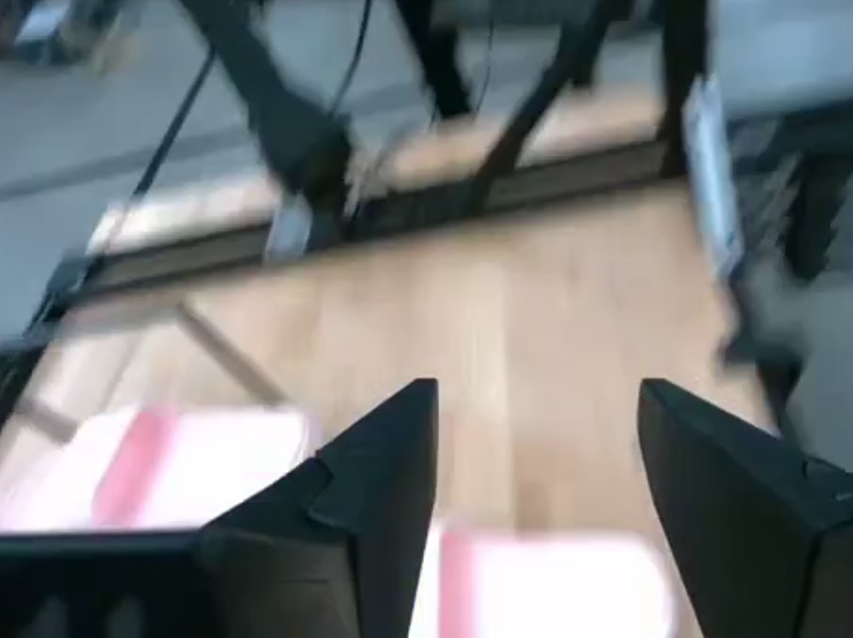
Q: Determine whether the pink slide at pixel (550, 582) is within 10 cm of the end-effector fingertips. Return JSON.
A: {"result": false}
